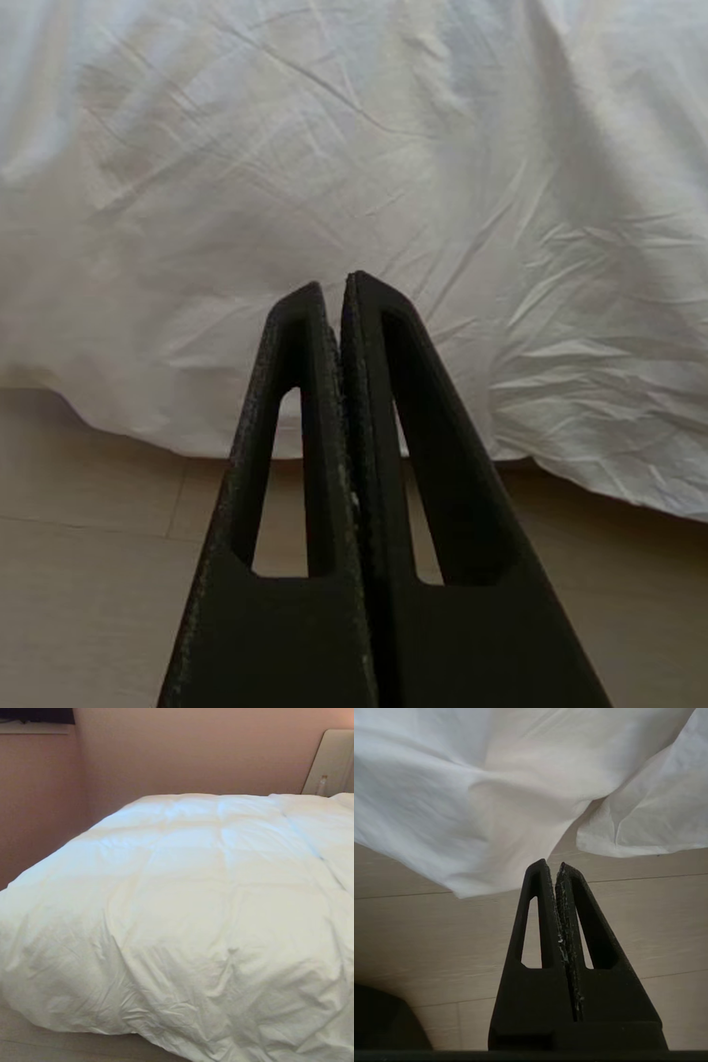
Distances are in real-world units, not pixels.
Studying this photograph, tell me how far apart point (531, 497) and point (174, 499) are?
0.354 metres

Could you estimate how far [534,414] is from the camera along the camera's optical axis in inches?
25.81

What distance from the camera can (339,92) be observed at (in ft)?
1.754

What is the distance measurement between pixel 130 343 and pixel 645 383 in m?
0.357

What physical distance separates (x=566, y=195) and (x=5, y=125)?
35.6 centimetres

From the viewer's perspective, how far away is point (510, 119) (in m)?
0.529

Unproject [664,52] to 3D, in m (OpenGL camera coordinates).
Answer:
(0.170, 0.167, -0.510)

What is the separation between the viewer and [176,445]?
0.705 m

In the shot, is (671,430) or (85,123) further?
(671,430)

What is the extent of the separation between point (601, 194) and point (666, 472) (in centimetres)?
22.3

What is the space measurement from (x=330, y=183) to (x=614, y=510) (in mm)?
483

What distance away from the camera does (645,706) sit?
77.0 cm

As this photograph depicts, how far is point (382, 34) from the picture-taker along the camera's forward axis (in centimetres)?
52.7

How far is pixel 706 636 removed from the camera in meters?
0.803

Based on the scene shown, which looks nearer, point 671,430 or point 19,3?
point 19,3

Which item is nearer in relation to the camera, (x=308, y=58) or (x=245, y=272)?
(x=308, y=58)

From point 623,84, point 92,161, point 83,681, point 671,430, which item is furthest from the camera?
point 83,681

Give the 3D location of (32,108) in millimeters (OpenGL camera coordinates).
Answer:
(-206, 157, -549)

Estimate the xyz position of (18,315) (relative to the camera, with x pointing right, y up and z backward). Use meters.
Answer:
(-0.250, 0.028, -0.637)

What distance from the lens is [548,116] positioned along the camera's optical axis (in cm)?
52.5

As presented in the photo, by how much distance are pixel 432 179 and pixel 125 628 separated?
1.708 feet

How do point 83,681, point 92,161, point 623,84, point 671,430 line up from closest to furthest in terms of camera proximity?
point 623,84
point 92,161
point 671,430
point 83,681

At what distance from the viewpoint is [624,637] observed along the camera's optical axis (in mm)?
801
